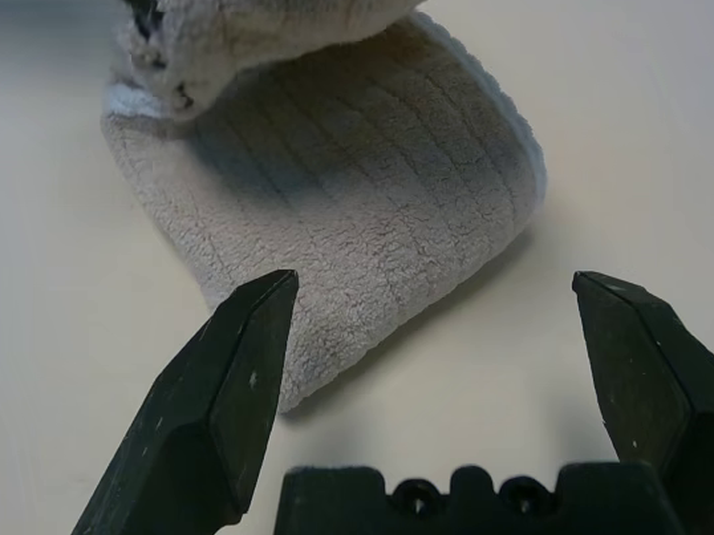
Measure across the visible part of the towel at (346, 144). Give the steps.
Actual span: about 12.4 cm
Opposite edges: (182, 257), (473, 59)
Span in the image = sqrt((473 - 182)^2 + (257 - 59)^2) = 352 px
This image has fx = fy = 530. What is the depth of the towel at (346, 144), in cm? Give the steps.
Depth = focal length * actual span / span in the image = 530 * 12.4 / 352 = 18.7 cm
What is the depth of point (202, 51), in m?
0.126
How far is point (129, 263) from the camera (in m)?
0.175
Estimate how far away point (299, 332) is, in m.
0.157
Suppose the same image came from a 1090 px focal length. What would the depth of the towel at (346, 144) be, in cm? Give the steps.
Depth = focal length * actual span / span in the image = 1090 * 12.4 / 352 = 38.4 cm
